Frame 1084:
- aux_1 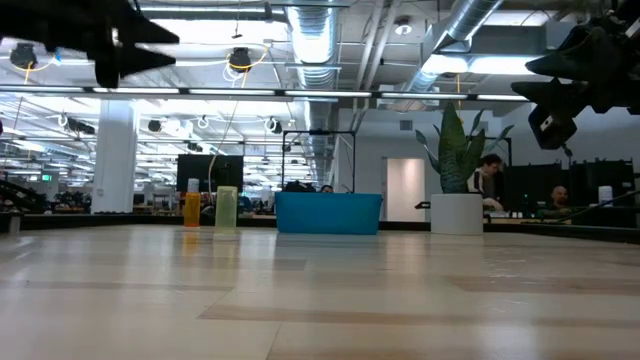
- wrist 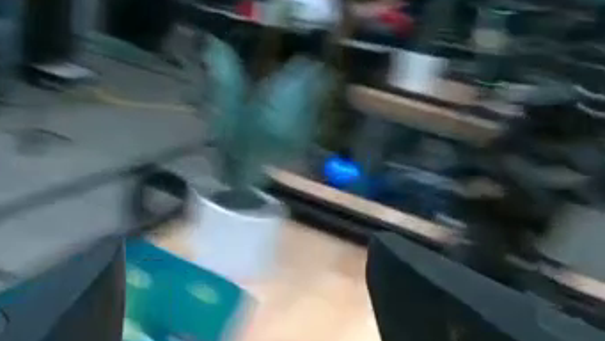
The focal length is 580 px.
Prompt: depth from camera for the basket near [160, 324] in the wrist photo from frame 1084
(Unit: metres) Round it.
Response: 0.5 meters

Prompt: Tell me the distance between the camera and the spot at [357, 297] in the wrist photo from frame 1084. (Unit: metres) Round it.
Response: 0.7 meters

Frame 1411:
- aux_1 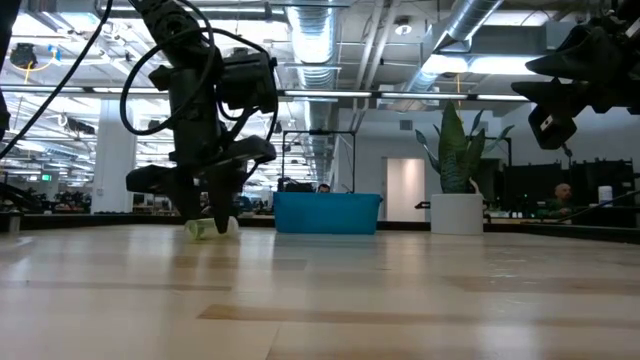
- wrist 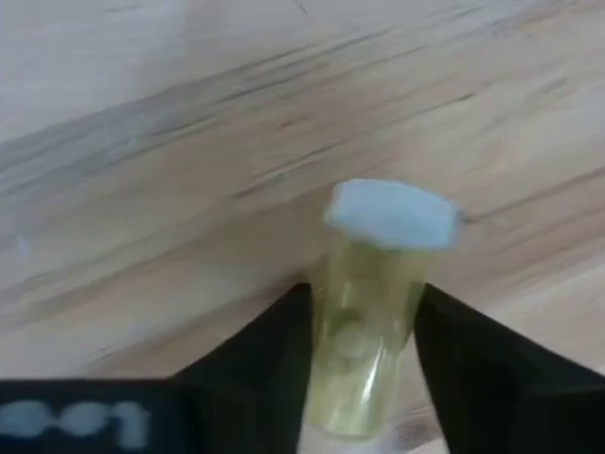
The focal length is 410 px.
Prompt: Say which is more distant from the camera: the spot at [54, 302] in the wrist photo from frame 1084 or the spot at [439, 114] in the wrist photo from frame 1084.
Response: the spot at [439, 114] in the wrist photo from frame 1084

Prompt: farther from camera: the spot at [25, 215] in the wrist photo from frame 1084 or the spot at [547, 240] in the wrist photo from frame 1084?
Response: the spot at [25, 215] in the wrist photo from frame 1084

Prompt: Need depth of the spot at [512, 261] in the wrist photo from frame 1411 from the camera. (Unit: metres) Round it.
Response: 0.1 meters

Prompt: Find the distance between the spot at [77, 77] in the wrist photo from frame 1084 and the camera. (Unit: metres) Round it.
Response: 4.7 meters

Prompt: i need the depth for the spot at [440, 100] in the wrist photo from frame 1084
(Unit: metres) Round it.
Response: 2.4 meters

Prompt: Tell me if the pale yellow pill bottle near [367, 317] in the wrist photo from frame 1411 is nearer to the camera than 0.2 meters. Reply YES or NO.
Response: YES

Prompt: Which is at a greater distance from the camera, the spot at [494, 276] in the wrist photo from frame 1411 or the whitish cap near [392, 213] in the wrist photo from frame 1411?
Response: the spot at [494, 276] in the wrist photo from frame 1411

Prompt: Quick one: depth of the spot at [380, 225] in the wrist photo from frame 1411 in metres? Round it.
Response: 0.1 meters

